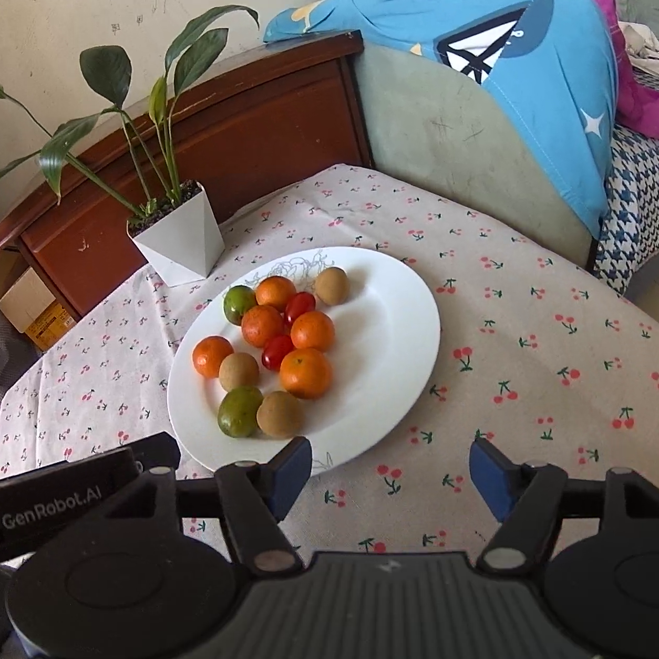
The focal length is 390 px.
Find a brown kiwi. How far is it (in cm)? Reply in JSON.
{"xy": [281, 413], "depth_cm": 21.2}
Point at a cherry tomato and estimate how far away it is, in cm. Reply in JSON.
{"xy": [281, 345], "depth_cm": 25.6}
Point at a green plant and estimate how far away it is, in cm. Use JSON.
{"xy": [199, 55], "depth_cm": 27.1}
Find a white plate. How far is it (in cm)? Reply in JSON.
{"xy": [383, 354], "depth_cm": 25.0}
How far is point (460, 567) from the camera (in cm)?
5.5
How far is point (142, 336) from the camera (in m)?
0.331
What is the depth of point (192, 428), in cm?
23.3
